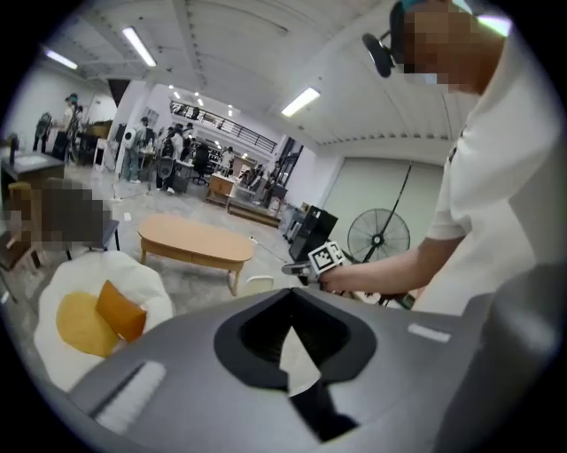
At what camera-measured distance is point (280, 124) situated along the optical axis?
3148 mm

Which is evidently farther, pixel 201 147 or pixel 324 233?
pixel 201 147

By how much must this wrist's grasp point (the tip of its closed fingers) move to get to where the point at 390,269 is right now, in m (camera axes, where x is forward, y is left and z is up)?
(0.175, -0.266, -0.063)

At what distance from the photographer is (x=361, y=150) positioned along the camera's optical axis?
2.514 meters

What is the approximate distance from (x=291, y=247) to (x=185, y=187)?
9.891 feet

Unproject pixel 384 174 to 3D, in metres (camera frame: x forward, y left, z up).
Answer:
(2.208, -1.996, 0.999)

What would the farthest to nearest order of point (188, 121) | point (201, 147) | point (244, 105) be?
point (188, 121)
point (201, 147)
point (244, 105)

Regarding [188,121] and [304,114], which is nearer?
[304,114]

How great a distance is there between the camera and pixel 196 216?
7.331 ft

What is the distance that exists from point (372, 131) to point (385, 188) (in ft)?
3.850

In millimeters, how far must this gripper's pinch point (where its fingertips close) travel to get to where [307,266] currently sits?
302

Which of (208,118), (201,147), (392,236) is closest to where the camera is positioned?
(392,236)

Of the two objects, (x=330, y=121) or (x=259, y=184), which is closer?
(x=330, y=121)

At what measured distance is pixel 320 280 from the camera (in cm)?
36.7

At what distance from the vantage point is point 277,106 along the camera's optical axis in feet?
8.138

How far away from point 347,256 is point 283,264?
51.82 inches

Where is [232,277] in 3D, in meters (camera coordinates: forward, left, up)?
(1.363, 0.578, -0.585)

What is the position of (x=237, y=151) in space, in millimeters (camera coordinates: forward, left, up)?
(6556, 2569, 4004)

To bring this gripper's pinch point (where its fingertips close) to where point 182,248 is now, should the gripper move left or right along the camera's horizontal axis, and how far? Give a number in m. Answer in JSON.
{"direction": "left", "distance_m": 0.712}

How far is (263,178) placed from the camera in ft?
12.859

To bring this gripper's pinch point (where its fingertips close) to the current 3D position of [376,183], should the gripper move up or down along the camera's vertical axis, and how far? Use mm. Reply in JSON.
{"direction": "up", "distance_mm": 893}

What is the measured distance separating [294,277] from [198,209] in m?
2.380

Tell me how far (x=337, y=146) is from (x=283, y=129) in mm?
1556

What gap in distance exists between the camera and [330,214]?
7.224ft

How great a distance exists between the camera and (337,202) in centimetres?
313.5

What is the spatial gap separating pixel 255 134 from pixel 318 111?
216.23 inches

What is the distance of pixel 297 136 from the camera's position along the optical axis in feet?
11.365
